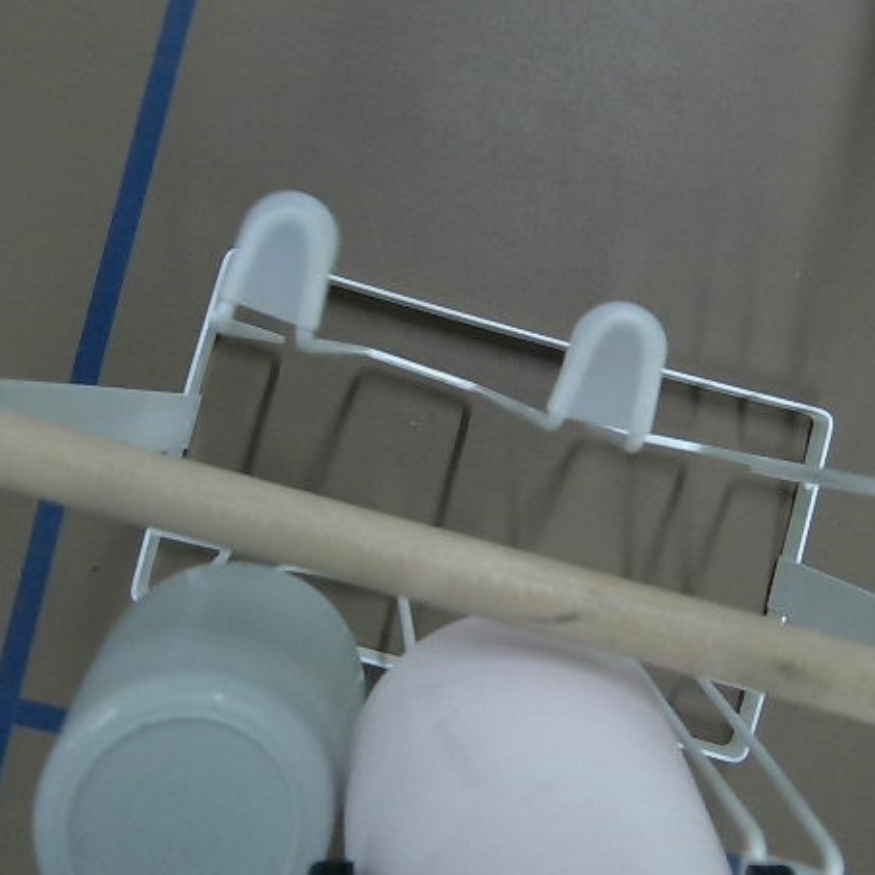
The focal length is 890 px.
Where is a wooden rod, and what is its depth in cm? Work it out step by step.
Location: (270, 523)
Opposite edges: (511, 621), (529, 554)
Apparent span = sqrt((529 - 511)^2 + (621 - 554)^2) = 69 px
Actual span ≈ 1.2 cm
Depth = focal length * actual span / apparent span = 890 * 1.2 / 69 = 15.5 cm
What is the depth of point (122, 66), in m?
0.325
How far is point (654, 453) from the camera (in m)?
0.331
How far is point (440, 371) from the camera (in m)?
0.327
